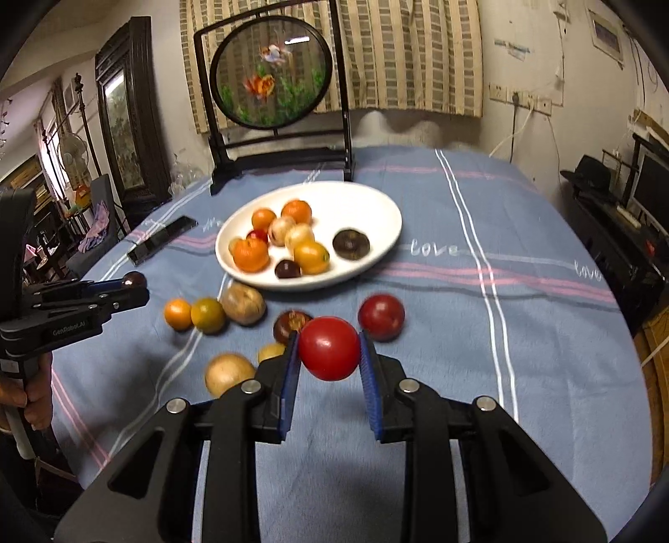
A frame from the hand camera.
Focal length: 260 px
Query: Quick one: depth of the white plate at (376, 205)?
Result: It's roughly 36.9 centimetres from the lens.
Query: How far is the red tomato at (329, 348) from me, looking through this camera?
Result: Estimated at 10.3 centimetres.
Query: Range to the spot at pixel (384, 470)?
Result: It's roughly 13.7 centimetres from the lens.
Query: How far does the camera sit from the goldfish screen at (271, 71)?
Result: I'd say 43.1 centimetres.
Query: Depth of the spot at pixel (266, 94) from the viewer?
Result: Maybe 47.0 centimetres.
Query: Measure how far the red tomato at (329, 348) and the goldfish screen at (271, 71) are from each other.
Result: Best guess: 59.4 centimetres.
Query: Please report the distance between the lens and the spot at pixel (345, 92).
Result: About 44.6 centimetres.
